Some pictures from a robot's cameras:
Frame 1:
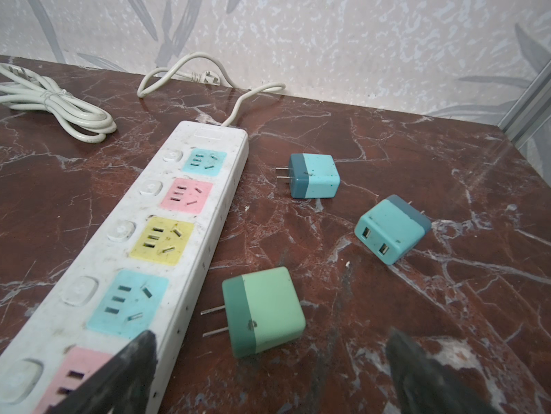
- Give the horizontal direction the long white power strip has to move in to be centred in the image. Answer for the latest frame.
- Right.
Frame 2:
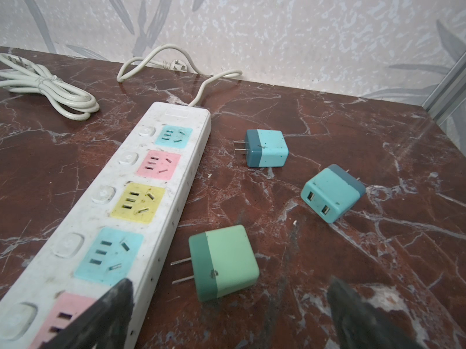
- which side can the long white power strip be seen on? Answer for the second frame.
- Left.
